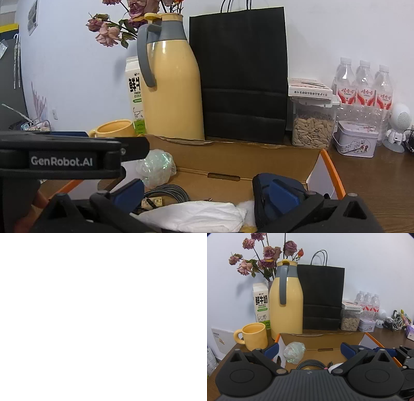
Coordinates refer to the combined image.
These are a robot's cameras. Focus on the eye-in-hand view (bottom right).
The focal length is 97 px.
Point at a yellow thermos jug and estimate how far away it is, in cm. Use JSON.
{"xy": [287, 305], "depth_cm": 31.8}
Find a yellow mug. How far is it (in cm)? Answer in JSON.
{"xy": [254, 336], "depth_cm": 27.7}
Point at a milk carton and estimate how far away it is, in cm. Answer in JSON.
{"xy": [261, 305], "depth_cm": 40.5}
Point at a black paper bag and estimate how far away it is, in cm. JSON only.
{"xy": [321, 297], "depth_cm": 45.7}
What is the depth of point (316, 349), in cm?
33.6
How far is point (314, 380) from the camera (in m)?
0.049
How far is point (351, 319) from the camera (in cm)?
47.3
